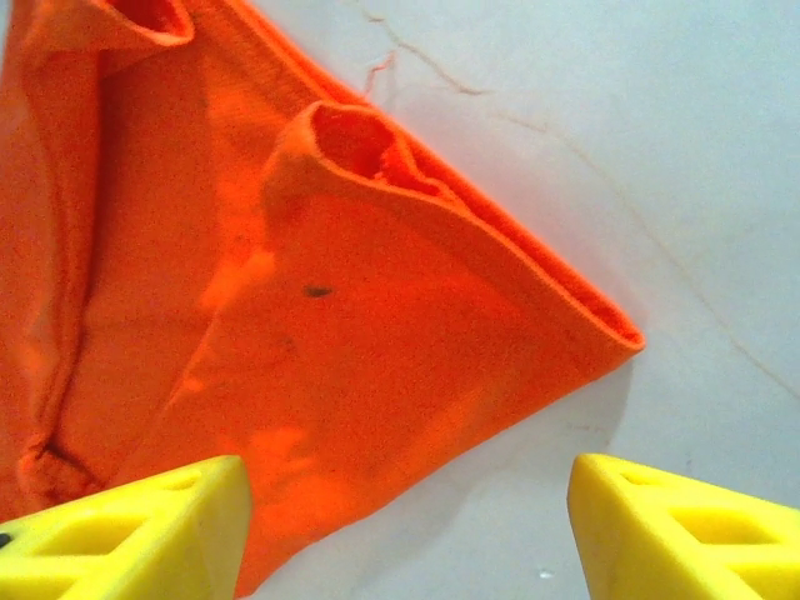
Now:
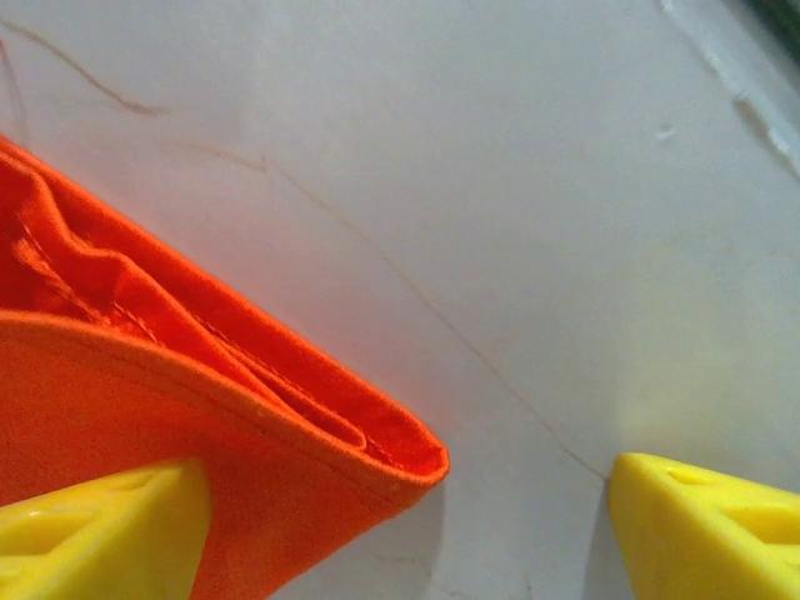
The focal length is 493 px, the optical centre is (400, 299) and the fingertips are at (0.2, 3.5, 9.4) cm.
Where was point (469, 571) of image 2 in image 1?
[641, 443]
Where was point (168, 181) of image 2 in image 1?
[476, 137]
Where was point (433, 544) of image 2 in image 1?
[615, 418]
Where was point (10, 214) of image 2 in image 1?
[379, 154]
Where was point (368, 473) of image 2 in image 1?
[590, 332]
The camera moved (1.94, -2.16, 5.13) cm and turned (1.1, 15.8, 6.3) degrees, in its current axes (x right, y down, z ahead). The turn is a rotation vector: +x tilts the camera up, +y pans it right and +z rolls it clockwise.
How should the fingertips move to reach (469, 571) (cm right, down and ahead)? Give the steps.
Same point in image 1: (641, 443)
Lens distortion: small
Corrected for the turn = (641, 443) rotated by (-1.1, -15.8, -6.3) degrees = (503, 422)
Disparity in y = 422 - 571 = -149 px
Pixels from centre = 422 - 299 = 123 px
Depth = (focal length * move down - pixels from centre * move ahead) / disparity = (493 * (-2.16) - 123 * 5.13) / (-149) = (-1064.88 - 630.99) / (-149) = -1695.87 / (-149) = 11.4 cm
Right of the camera = (x - centre x) * depth / focal length = (469 - 400) * 11.4 / 493 = 1.6 cm
Down from the camera = (y - centre y) * depth / focal length = (571 - 299) * 11.4 / 493 = 6.3 cm
From the fingertips = (right, down, depth) - fingertips = (1.6, 6.3, 11.4) - (0.2, 3.5, 9.4) = (1.4, 2.8, 2.0) cm
Between the fingers? no
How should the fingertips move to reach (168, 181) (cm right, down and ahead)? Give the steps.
Same point in image 1: (476, 137)
Lens distortion: small
Corrected for the turn = (476, 137) rotated by (-1.1, -15.8, -6.3) degrees = (322, 148)
Disparity in x = 322 - 168 = 154 px
Pixels from centre = 322 - 400 = -78 px
Depth = (focal length * move right - pixels from centre * move ahead) / disparity = (493 * 1.94 - (-78) * 5.13) / 154 = (956.42 - (-400.14)) / 154 = 1356.56 / 154 = 8.8 cm
Right of the camera = (x - centre x) * depth / focal length = (168 - 400) * 8.8 / 493 = -4.1 cm
Down from the camera = (y - centre y) * depth / focal length = (181 - 299) * 8.8 / 493 = -2.1 cm
From the fingertips = (right, down, depth) - fingertips = (-4.1, -2.1, 8.8) - (0.2, 3.5, 9.4) = (-4.3, -5.6, -0.6) cm
Between the fingers? no
